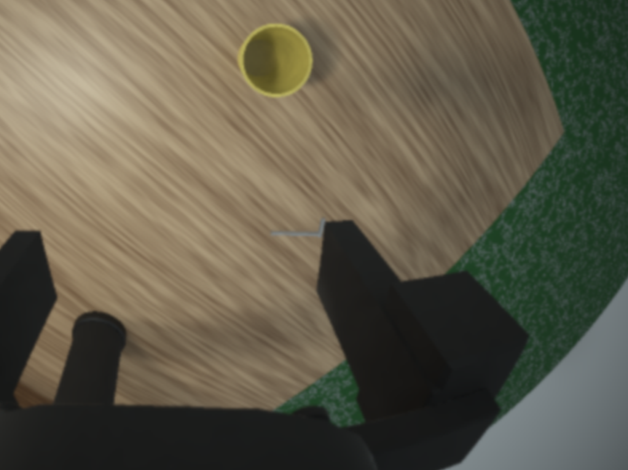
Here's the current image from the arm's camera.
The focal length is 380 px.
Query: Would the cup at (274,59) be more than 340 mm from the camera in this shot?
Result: yes
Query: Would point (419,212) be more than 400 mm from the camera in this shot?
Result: yes
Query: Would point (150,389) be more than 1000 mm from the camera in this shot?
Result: no
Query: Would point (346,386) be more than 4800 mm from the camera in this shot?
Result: no
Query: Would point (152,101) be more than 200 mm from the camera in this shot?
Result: yes
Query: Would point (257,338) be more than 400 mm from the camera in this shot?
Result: yes
